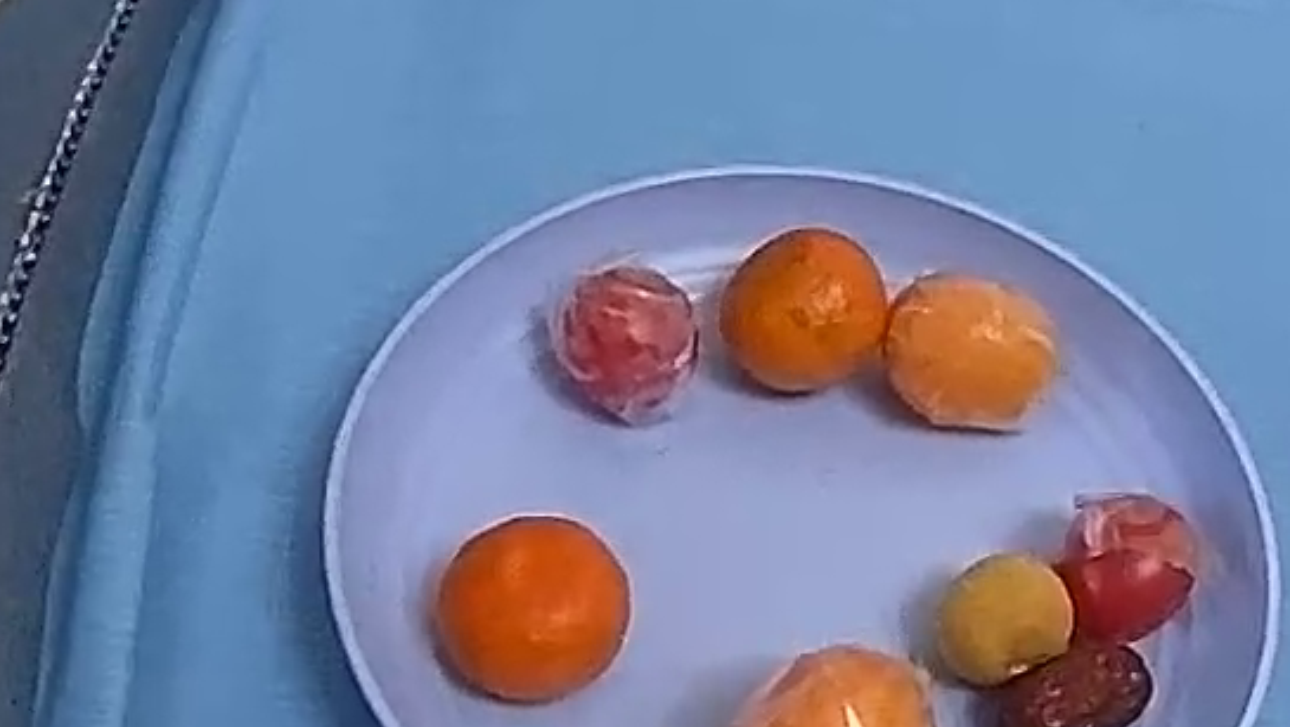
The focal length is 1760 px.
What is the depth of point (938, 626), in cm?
36.0
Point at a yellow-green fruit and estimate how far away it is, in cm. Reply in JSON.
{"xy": [1007, 612], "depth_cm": 35.0}
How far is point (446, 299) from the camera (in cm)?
38.8
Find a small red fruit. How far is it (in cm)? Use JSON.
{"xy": [1125, 557], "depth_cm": 35.7}
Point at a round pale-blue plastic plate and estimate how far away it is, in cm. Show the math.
Position in the image: (770, 526)
Opposite edges: (322, 532), (1273, 600)
Apparent size = √((1273 - 322)² + (600 - 532)²) = 953 px
True size ≈ 19.8 cm
Distance = focal length × true size / apparent size = 1760 × 19.8 / 953 = 36.6 cm
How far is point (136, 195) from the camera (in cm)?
41.9
